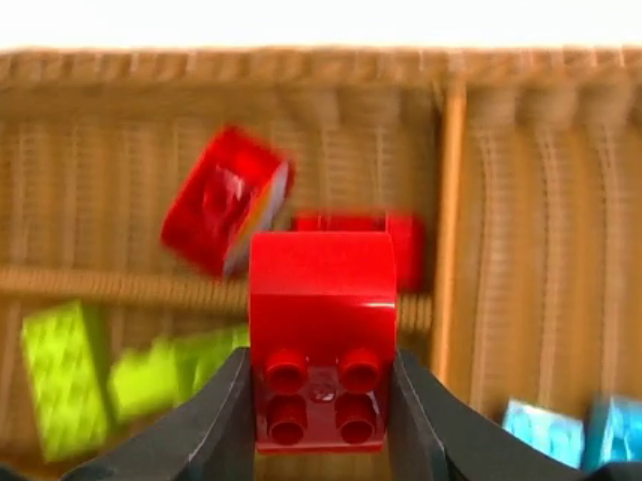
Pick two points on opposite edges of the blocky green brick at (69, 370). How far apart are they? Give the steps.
True span ≈ 6.9 cm
Edge pixels: (57, 307), (85, 451)
Span in the image = √((85 - 57)² + (451 - 307)²) = 147 px
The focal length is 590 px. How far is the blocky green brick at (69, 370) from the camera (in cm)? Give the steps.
Depth = focal length × true span / span in the image = 590 × 6.9 / 147 = 27.7 cm
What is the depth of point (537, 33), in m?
0.284
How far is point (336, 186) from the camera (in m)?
0.288
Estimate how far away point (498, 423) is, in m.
0.266
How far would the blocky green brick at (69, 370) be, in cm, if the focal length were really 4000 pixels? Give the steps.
Depth = focal length × true span / span in the image = 4000 × 6.9 / 147 = 187.8 cm
